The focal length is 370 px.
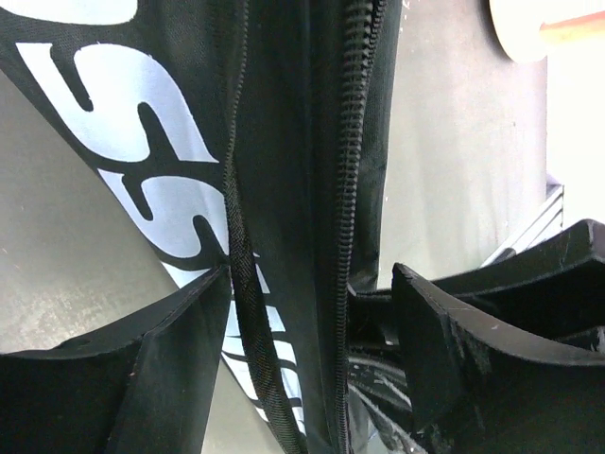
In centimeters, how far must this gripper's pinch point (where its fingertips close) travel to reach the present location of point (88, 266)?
11.8

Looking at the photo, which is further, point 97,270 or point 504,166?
point 504,166

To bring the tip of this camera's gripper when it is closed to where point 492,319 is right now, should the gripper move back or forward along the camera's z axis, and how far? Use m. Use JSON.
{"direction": "back", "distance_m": 0.058}

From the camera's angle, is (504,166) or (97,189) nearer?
(97,189)

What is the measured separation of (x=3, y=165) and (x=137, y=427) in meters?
0.147

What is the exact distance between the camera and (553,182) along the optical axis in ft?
2.039

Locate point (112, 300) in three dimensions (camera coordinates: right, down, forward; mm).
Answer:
(-105, 39, 196)

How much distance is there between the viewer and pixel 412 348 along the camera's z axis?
11.6cm

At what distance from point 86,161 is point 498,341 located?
182 mm

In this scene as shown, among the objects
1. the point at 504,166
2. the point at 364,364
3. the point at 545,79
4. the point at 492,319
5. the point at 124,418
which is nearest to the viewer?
the point at 124,418

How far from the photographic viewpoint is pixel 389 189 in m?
0.335

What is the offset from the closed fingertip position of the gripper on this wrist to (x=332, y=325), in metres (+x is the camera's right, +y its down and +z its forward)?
(0.008, 0.016, -0.018)

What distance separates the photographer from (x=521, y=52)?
1.384ft

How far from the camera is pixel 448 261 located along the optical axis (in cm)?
42.5

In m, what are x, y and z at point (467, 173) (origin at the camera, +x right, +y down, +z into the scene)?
(0.184, -0.062, 0.421)

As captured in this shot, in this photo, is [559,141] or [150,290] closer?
[150,290]

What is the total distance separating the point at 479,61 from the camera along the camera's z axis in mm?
402

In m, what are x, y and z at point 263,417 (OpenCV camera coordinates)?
(-0.033, 0.143, 0.276)

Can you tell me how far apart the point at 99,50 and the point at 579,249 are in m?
0.180

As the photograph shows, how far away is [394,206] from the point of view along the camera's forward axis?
1.125ft

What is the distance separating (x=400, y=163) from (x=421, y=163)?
3.4cm

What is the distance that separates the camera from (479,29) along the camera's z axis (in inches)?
15.49

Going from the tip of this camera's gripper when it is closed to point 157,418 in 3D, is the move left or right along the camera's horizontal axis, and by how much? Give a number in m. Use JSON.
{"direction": "left", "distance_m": 0.034}

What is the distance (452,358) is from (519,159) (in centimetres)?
51.6

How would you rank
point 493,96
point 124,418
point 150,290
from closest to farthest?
1. point 124,418
2. point 150,290
3. point 493,96

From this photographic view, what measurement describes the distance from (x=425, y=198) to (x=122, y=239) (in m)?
0.285

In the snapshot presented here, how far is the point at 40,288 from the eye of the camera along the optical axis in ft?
0.572
